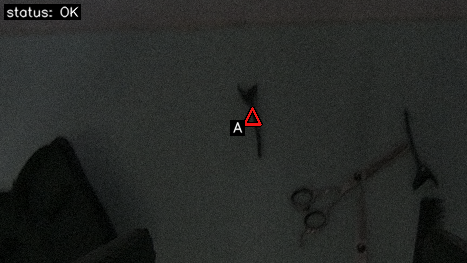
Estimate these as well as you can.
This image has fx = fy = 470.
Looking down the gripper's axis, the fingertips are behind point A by 34.4 cm.
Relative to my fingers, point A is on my left.
